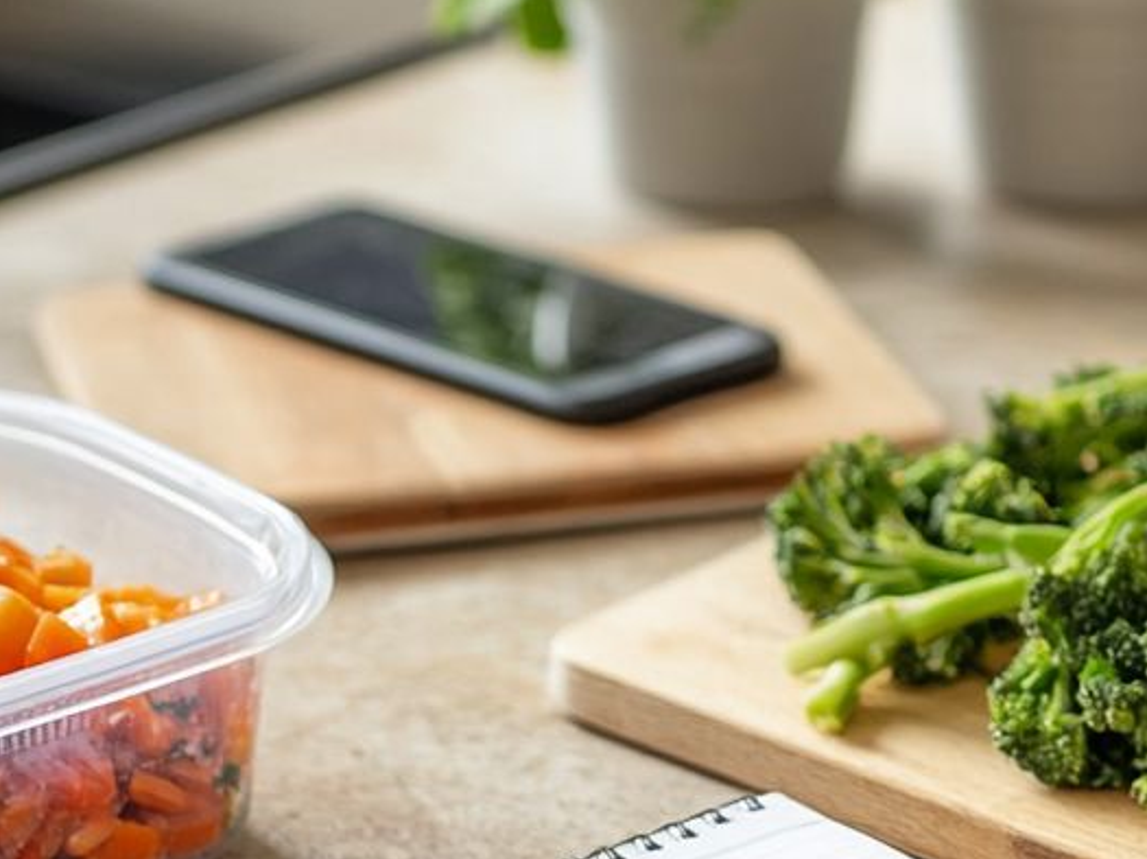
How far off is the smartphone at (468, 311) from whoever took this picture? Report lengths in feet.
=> 3.8 ft.
